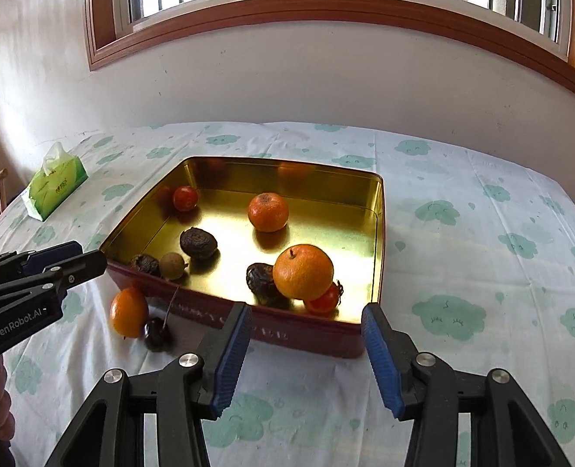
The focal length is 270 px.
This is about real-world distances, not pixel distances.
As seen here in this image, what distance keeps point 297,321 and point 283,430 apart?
7.6cm

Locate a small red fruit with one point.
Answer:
(323, 299)

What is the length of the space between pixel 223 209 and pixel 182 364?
249 mm

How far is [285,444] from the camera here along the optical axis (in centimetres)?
13.1

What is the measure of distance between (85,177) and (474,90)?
839 mm

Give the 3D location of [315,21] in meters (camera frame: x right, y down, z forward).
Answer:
(0.051, -0.458, 0.444)

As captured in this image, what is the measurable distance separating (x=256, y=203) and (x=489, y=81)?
58.0cm

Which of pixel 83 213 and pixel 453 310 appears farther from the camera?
pixel 83 213

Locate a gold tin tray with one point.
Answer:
(379, 223)

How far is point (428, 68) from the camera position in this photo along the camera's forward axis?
1.437 feet

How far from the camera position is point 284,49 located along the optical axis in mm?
506

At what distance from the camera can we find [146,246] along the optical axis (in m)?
0.268

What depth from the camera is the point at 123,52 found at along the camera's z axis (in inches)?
22.28

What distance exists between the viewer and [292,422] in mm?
142

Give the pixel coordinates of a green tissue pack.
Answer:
(55, 186)

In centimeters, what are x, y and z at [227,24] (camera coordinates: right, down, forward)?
(-15.3, -49.6, 48.1)

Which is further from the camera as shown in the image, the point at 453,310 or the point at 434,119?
the point at 434,119

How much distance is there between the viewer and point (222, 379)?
70 millimetres

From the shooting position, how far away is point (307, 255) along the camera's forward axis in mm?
171

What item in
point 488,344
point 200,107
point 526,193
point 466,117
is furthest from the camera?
point 200,107

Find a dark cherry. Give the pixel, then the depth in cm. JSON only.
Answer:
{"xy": [155, 332], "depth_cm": 17.6}
